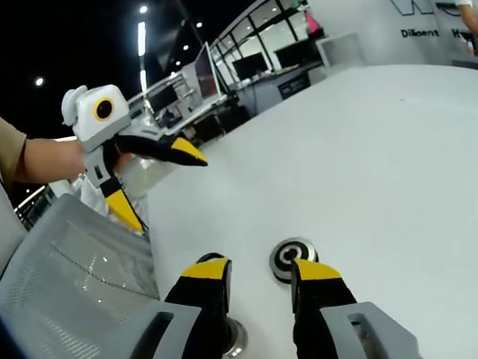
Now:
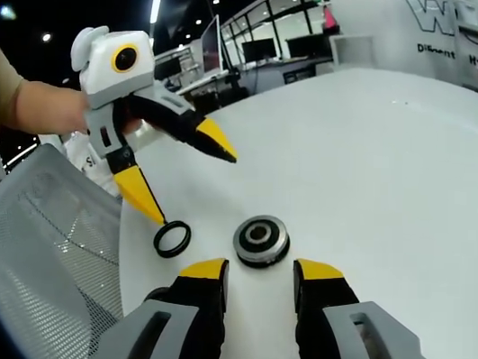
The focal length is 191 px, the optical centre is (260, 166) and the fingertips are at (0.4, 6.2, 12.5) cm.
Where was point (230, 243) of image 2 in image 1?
[267, 264]
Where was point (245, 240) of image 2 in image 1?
[279, 261]
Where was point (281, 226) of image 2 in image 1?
[309, 246]
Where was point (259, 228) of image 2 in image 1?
[291, 250]
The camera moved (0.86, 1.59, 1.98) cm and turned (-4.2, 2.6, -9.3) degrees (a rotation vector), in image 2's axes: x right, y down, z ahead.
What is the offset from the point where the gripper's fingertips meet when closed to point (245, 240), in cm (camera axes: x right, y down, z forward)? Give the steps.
Same point in image 1: (279, 261)
Lens distortion: too large to triangulate
Depth by eye ~ 13.6 cm
Right of the camera ~ -1.1 cm
Down from the camera ~ 5.5 cm
From the fingertips = (right, down, depth) - fingertips = (-1.1, 5.5, 13.6) - (0.4, 6.2, 12.5) = (-1.5, -0.7, 1.1) cm
Between the fingers? maybe
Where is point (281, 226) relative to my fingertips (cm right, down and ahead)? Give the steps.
Same point in image 1: (309, 246)
Lens distortion: small
With the camera's turn undone = (309, 246) rotated by (4.2, -2.6, 9.3) degrees = (287, 235)
Disparity in y = 235 - 226 = 9 px, too small to triangulate
Depth by eye ~ 13.9 cm
Right of the camera ~ 1.6 cm
Down from the camera ~ 4.6 cm
From the fingertips = (right, down, depth) - fingertips = (1.6, 4.6, 13.9) - (0.4, 6.2, 12.5) = (1.2, -1.6, 1.4) cm
Between the fingers? maybe
